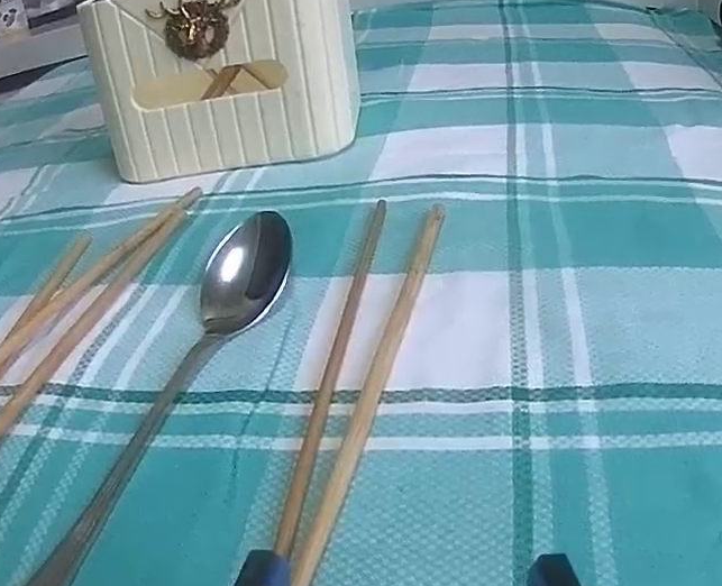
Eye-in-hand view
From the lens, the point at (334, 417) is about 22 cm away.
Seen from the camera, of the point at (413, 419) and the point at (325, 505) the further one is the point at (413, 419).
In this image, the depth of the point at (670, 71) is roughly 52 cm.
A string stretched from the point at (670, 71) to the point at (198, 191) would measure 40 cm.
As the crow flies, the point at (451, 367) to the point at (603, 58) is 44 cm.
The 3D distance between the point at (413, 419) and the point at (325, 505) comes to 5 cm.
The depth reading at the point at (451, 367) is 24 cm.
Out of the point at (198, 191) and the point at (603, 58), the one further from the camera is the point at (603, 58).
